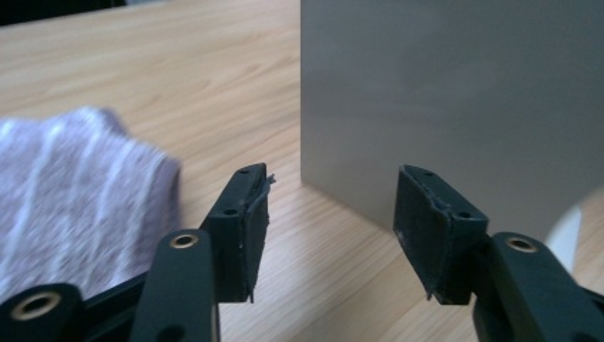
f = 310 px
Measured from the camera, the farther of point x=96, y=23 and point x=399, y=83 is point x=96, y=23.
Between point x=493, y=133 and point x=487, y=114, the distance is 6 millimeters.
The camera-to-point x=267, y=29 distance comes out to 350 millimeters.
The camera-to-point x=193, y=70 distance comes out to 280 millimeters.
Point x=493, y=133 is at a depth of 94 millimeters.
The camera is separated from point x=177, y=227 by 154 millimeters.
